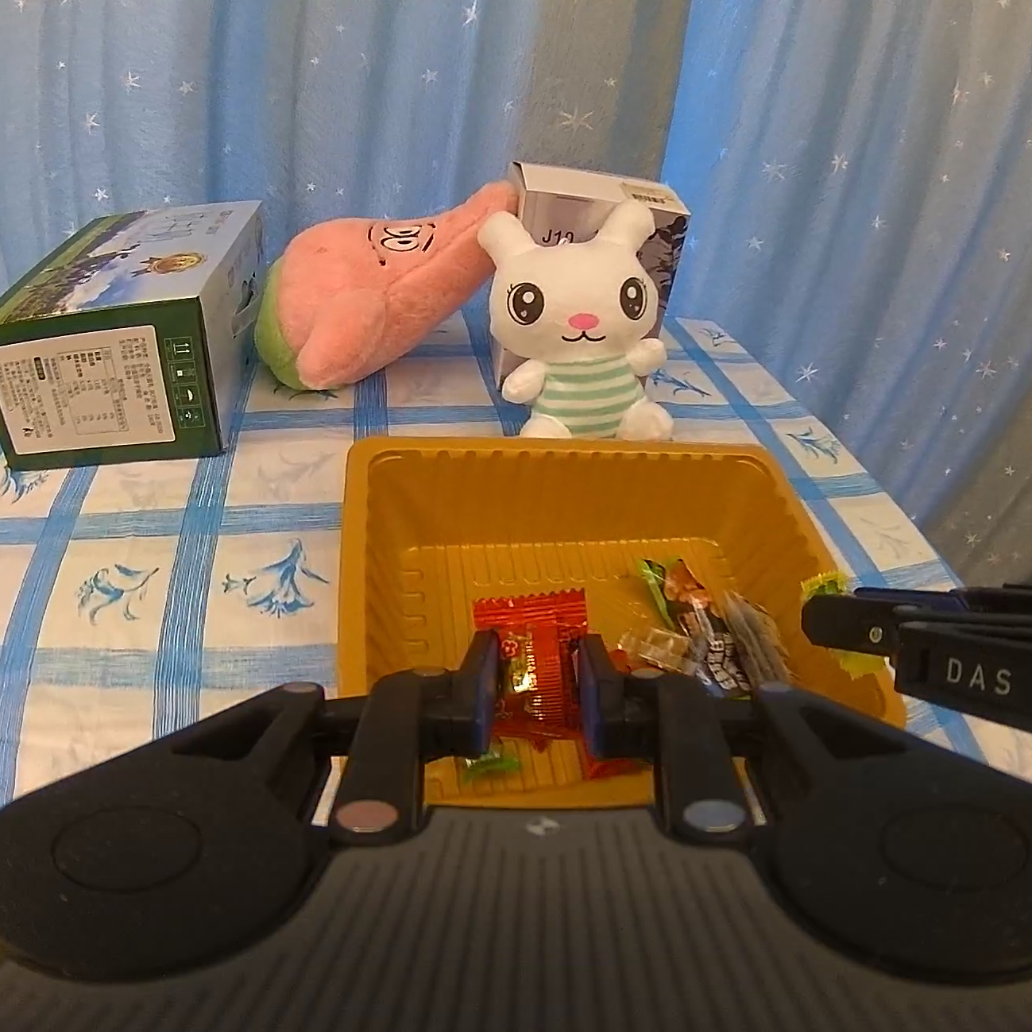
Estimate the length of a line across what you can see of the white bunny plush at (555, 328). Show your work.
True span ≈ 11.8 cm
Edges: (493, 334), (655, 319)
Apparent span = √((655 - 493)² + (334 - 319)²) = 163 px
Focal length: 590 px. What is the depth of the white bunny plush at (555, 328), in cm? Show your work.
Depth = focal length × true span / apparent span = 590 × 11.8 / 163 = 42.7 cm
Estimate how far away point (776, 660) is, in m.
0.30
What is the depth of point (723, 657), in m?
0.32
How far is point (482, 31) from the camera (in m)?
0.50
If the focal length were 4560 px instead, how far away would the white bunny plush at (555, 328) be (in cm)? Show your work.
Depth = focal length × true span / apparent span = 4560 × 11.8 / 163 = 330.1 cm
